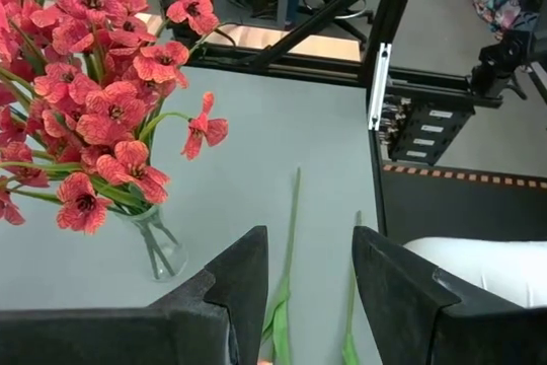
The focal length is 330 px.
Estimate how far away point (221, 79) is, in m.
0.650
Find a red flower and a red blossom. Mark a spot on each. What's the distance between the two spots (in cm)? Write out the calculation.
Red flower: at (82, 212), depth ≈ 17.5 cm
Red blossom: at (211, 128), depth ≈ 18.0 cm
Gap in the image plane ≈ 8.2 cm
Depth gap = 18.0 - 17.5 = 0.5 cm
Total distance = sqrt(gap in the image plane^2 + depth gap^2) = sqrt(8.2^2 + 0.5^2) = 8.2 cm
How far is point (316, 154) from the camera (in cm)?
55.7
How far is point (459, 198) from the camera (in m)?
1.635
